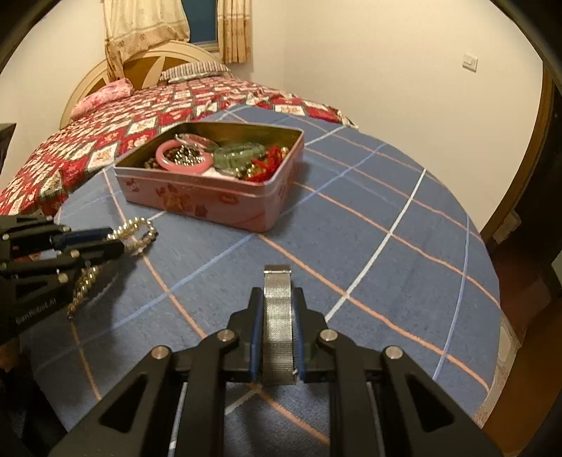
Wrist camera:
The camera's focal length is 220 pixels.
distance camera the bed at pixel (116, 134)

about 40.4 centimetres

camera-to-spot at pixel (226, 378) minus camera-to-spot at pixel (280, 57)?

about -177.8 centimetres

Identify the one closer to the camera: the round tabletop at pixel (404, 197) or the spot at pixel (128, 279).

the spot at pixel (128, 279)

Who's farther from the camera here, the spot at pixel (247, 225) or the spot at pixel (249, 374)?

the spot at pixel (247, 225)

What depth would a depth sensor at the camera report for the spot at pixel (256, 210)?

about 17.3 centimetres

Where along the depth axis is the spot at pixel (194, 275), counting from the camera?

about 15.8 centimetres

